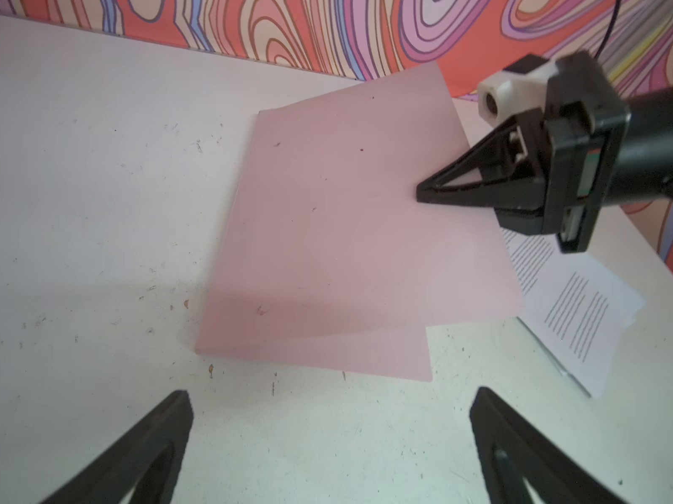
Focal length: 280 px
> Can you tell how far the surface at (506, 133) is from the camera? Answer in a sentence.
The distance from the camera to the surface at (506, 133) comes out to 19.8 centimetres.
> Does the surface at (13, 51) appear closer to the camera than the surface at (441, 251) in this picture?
No
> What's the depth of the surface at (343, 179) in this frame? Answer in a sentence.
In this image, the depth of the surface at (343, 179) is roughly 27.2 centimetres.
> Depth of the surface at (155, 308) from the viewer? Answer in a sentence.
Seen from the camera, the surface at (155, 308) lies at a depth of 25.3 centimetres.
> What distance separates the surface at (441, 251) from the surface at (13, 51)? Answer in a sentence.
The actual distance between the surface at (441, 251) and the surface at (13, 51) is close to 56.5 centimetres.
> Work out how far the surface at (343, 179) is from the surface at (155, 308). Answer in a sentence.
The vector from the surface at (343, 179) to the surface at (155, 308) has a length of 20.8 centimetres.
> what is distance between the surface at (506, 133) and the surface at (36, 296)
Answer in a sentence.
The estimated distance from the surface at (36, 296) to the surface at (506, 133) is 39.0 centimetres.
